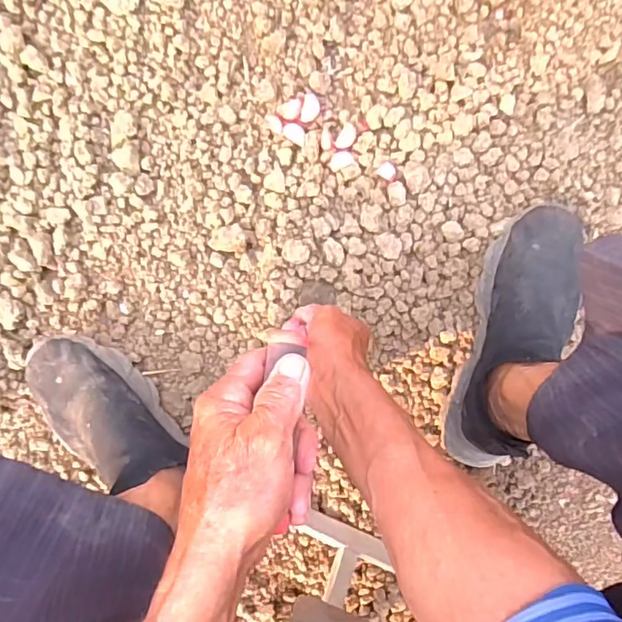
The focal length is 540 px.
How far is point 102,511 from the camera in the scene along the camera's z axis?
43.1 cm

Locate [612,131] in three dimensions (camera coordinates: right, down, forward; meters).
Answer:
(0.336, -0.197, 0.612)

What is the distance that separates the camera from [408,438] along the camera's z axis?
0.37m

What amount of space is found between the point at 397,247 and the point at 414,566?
1.180 feet

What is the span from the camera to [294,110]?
595 millimetres

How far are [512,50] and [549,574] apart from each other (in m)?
0.55

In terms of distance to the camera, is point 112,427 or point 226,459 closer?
point 226,459

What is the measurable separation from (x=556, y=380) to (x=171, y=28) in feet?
1.70

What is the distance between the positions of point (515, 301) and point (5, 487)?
1.513 ft

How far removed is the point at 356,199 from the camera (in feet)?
1.99

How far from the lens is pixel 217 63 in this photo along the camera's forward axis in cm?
60.8

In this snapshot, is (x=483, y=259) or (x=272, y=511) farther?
(x=483, y=259)

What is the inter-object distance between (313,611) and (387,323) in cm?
30.3

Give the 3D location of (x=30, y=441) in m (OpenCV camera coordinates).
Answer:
(-0.311, 0.146, 0.604)

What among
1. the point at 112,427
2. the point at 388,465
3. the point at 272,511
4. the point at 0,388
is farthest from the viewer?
the point at 0,388

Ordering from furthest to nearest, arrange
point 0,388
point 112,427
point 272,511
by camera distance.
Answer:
point 0,388, point 112,427, point 272,511

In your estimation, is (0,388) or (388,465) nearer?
(388,465)

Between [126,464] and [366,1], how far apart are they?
531 millimetres

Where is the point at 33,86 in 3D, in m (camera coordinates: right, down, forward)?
(-0.283, -0.227, 0.598)

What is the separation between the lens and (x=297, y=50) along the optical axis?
610mm

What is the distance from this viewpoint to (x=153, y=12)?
0.60m

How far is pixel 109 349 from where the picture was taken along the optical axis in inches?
22.81

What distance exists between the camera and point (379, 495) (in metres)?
0.35
